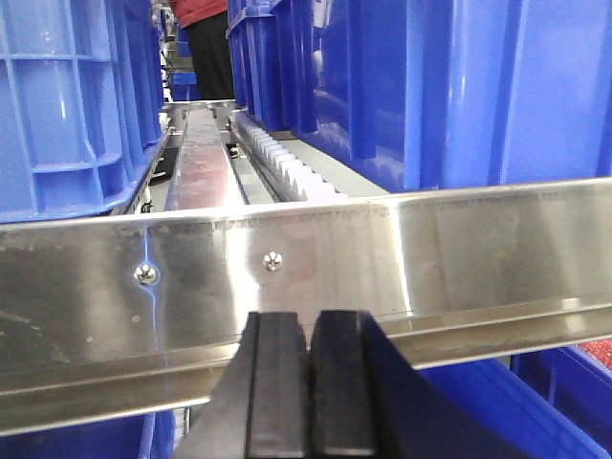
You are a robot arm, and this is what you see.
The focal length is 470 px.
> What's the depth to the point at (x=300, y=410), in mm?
Around 78 mm.
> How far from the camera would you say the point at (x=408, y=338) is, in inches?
Around 9.6 in.
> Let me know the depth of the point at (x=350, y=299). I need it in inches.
Around 9.1 in.
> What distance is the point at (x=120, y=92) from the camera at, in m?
Around 0.295 m.
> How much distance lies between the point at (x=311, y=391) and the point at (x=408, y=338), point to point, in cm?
Around 16.9 cm.
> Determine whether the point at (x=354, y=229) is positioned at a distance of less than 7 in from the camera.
No.
